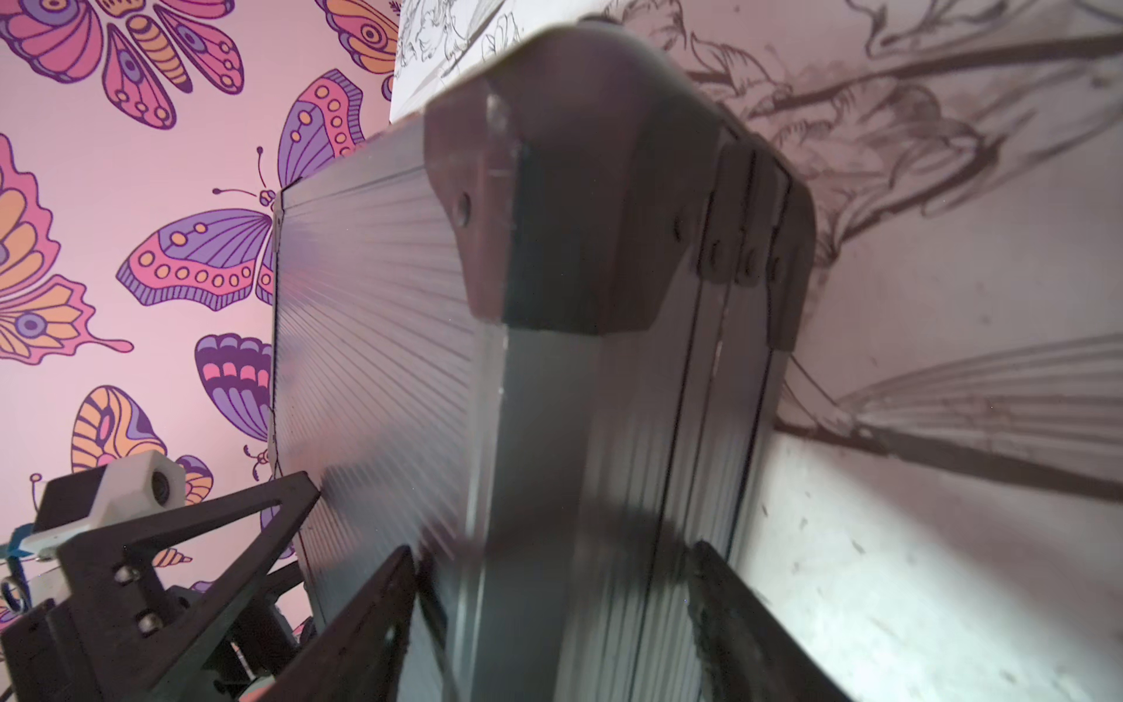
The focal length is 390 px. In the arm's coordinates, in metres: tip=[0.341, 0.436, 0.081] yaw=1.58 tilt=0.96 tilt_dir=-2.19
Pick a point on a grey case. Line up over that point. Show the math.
Grey case: at (544, 269)
Going straight down, the gripper lands at: (554, 569)
Offset right in the image ≈ 0.033 m (measured parallel to the ground, though from here the point appears left of the landing spot)
Offset up in the image ≈ 0.058 m
Image right, in the arm's axes = (cos(yaw), sin(yaw)) = (cos(1.58), sin(1.58)) = (-0.009, 1.000)
Image up, in the arm's axes = (-sin(yaw), cos(yaw)) = (-1.000, -0.009)
Move = offset right × image right + offset up × image up = 0.033 × (-0.009, 1.000) + 0.058 × (-1.000, -0.009) = (-0.058, 0.032) m
Goal = tip + move = (0.341, 0.436) + (-0.058, 0.032) = (0.283, 0.468) m
Distance to move = √((-0.058)² + 0.032²) = 0.066 m
Lined up to begin with (within 0.02 m)? 0.066 ≥ 0.02, so no
